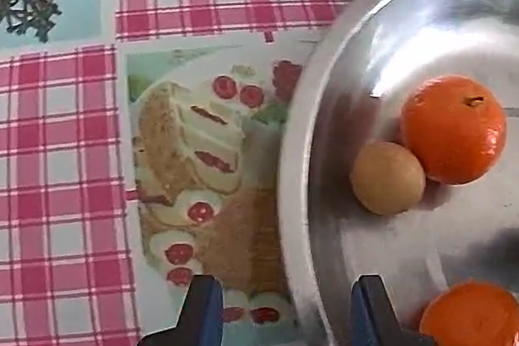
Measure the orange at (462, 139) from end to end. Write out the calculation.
True span ≈ 3.8 cm
Endpoints: (423, 85), (486, 171)
Span in pixels = √((486 − 423)² + (171 − 85)²) = 107 px
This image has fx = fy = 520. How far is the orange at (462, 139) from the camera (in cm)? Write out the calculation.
Depth = focal length × true span / span in pixels = 520 × 3.8 / 107 = 18.5 cm
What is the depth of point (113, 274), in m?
0.165
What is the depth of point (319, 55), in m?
0.171
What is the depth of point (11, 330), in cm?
15.0
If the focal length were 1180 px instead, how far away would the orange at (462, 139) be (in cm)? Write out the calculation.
Depth = focal length × true span / span in pixels = 1180 × 3.8 / 107 = 41.9 cm
